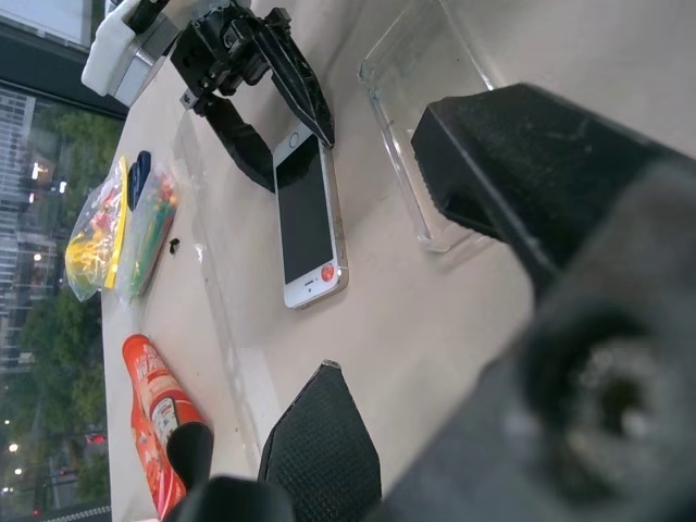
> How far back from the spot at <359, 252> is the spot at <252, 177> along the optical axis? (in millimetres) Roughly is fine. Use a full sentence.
The front-to-back separation from the spot at <359, 252> back to the spot at <252, 177> is 68 millimetres.
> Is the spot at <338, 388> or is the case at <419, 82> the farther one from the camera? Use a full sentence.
Of the two, the spot at <338, 388> and the case at <419, 82>, the farther is the case at <419, 82>.
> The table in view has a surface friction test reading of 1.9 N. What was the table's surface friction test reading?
1.9 N
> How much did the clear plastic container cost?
The photo can't tell.
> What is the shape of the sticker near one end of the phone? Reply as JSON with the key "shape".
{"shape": "round"}
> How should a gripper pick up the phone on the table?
Hold it gently by its side edges, without pressing hard on the screen.
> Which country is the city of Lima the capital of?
Lima is the capital of Peru.
